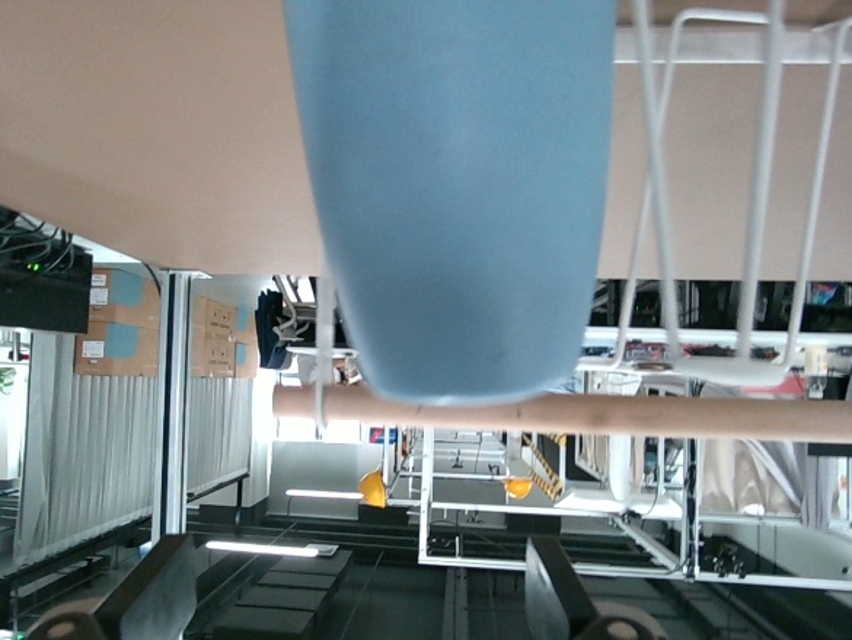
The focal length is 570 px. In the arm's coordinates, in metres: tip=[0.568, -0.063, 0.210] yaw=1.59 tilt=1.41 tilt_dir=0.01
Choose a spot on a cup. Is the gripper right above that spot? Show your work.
Cup: pixel (450, 191)
Where the gripper would land: (368, 380)
Gap right in the image ≈ 0.020 m
Gap up in the image ≈ 0.038 m
Image right, in the arm's axes = (cos(yaw), sin(yaw)) = (cos(1.59), sin(1.59)) = (-0.019, 1.000)
Image up, in the arm's axes = (-sin(yaw), cos(yaw)) = (-1.000, -0.019)
Move = gap right · image right + gap up · image up = 0.020 · (-0.019, 1.000) + 0.038 · (-1.000, -0.019) = (-0.038, 0.019) m
Goal = tip + move = (0.568, -0.063) + (-0.038, 0.019) = (0.530, -0.044) m
Distance to move = √((-0.038)² + 0.019²) = 0.042 m
Lined up (within 0.02 m)? 0.042 ≥ 0.02, so no
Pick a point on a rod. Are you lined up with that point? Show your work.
Rod: pixel (654, 413)
Where the gripper would land: (368, 380)
Gap right in the image ≈ 0.090 m
Gap up in the image ≈ -0.012 m
Image right, in the arm's axes = (cos(yaw), sin(yaw)) = (cos(1.59), sin(1.59)) = (-0.019, 1.000)
Image up, in the arm's axes = (-sin(yaw), cos(yaw)) = (-1.000, -0.019)
Move = gap right · image right + gap up · image up = 0.090 · (-0.019, 1.000) + (-0.012) · (-1.000, -0.019) = (0.010, 0.090) m
Goal = tip + move = (0.568, -0.063) + (0.010, 0.090) = (0.578, 0.027) m
Distance to move = √(0.010² + 0.090²) = 0.091 m
Lined up (within 0.02 m)? 0.091 ≥ 0.02, so no
